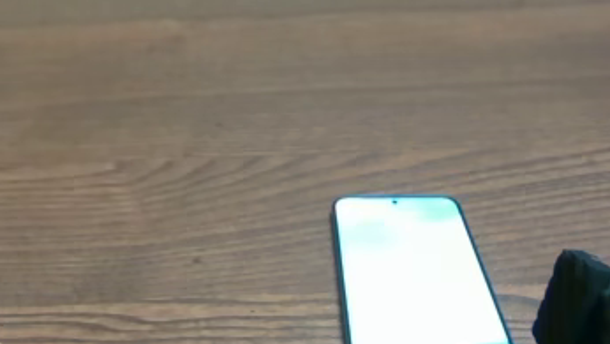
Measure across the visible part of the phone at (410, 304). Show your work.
True size ≈ 7.7 cm
Endpoints: (345, 312), (494, 296)
Apparent size = √((494 − 345)² + (312 − 296)²) = 150 px
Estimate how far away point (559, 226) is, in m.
0.335
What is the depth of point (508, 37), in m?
0.553
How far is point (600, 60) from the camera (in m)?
0.504
